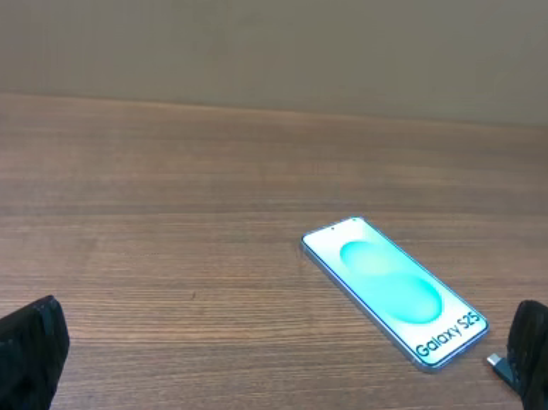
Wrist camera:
(1) Please, the length of the phone, in inches? Tell me briefly.
Solution: Looks like 5.7 inches.
